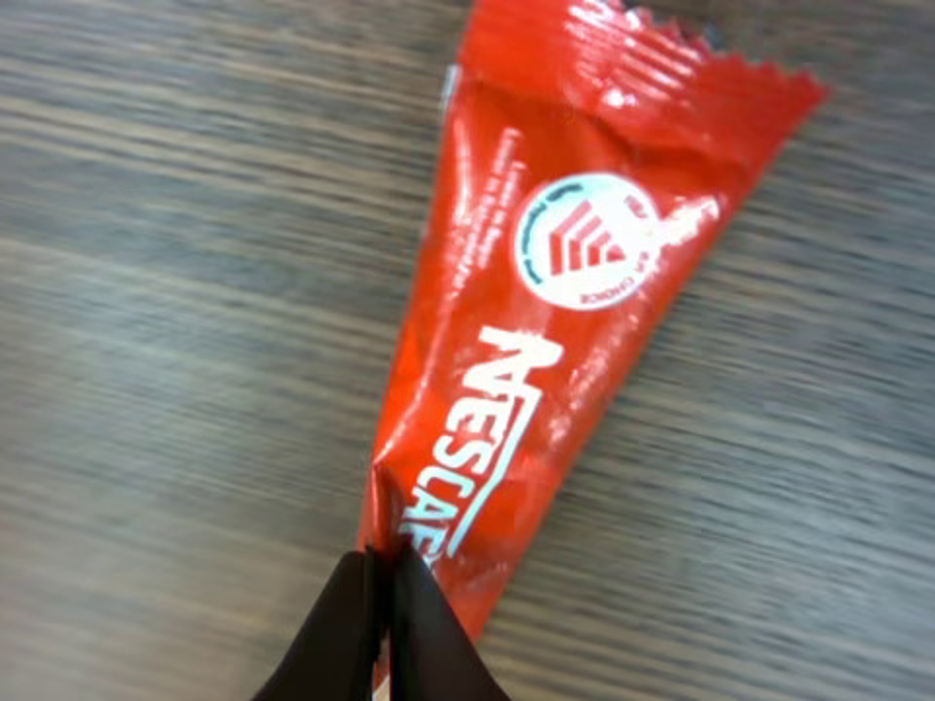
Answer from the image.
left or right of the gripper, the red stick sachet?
right
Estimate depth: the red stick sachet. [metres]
0.067
